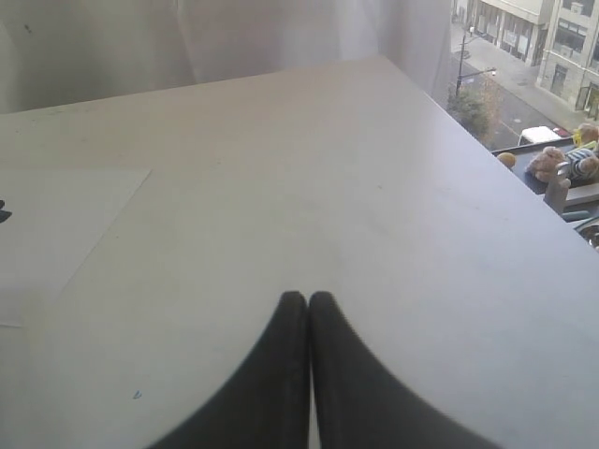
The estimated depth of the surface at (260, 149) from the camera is 51.6 cm.
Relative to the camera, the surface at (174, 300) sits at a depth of 34.0 cm.
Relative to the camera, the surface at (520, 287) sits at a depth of 32.1 cm.
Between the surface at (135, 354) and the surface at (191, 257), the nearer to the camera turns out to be the surface at (135, 354).
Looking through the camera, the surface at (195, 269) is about 36.5 cm away.
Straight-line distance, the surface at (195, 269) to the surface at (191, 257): 1.6 cm.
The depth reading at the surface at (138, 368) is 29.7 cm.
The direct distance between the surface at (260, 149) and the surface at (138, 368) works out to 28.2 cm.
